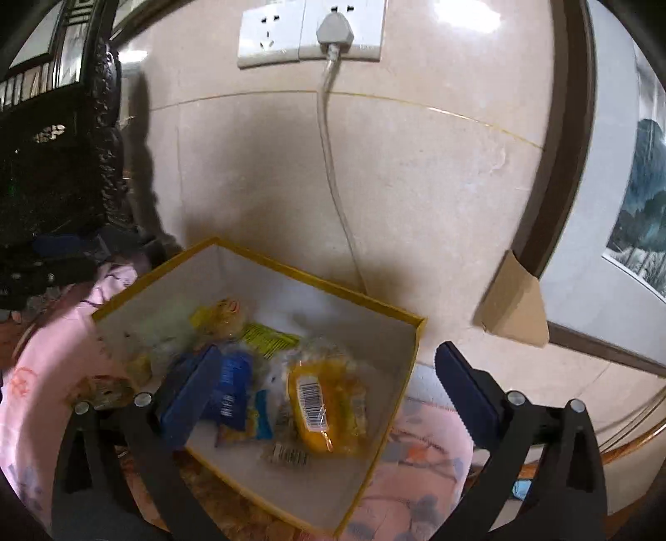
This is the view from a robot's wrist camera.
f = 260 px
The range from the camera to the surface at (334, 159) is 251 millimetres.
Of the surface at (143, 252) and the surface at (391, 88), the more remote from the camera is the surface at (143, 252).
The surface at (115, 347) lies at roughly 227 millimetres from the camera.
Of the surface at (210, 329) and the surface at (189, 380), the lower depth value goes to the surface at (189, 380).
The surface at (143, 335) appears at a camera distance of 271 millimetres.
